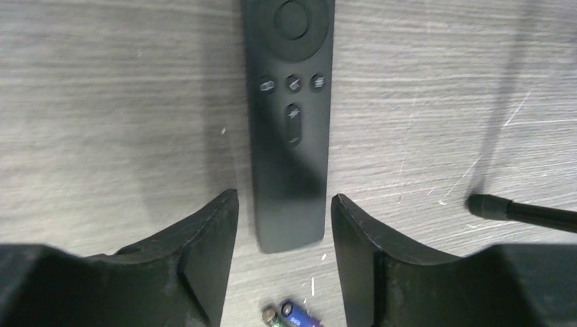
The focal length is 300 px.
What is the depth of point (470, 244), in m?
0.246
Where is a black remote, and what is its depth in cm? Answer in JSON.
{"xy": [289, 25], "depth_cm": 12.0}
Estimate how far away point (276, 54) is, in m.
0.123
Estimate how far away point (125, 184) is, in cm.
13.4
